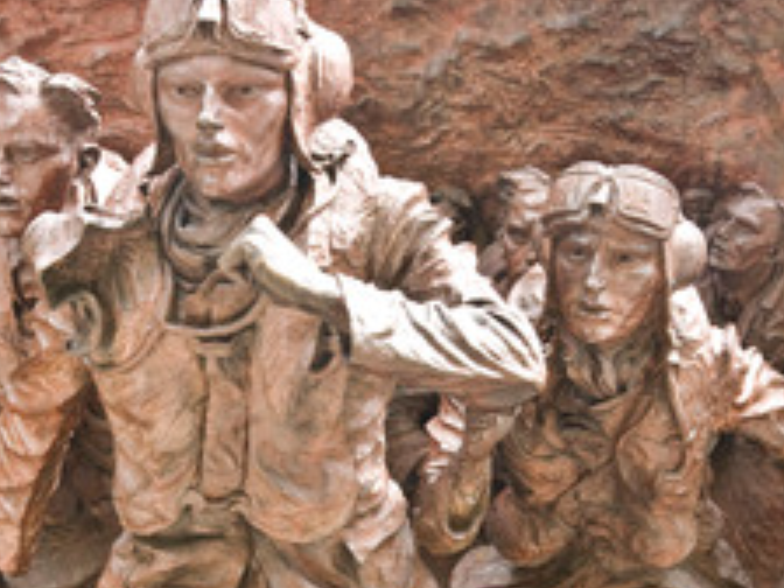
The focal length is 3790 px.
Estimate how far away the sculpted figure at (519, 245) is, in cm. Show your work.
Edges: (539, 168), (532, 322)
Actual size: about 30.5 cm
Size in the image = sqrt((539 - 532)^2 + (322 - 168)^2) = 154 px
Depth = focal length * actual size / size in the image = 3790 * 30.5 / 154 = 750.6 cm
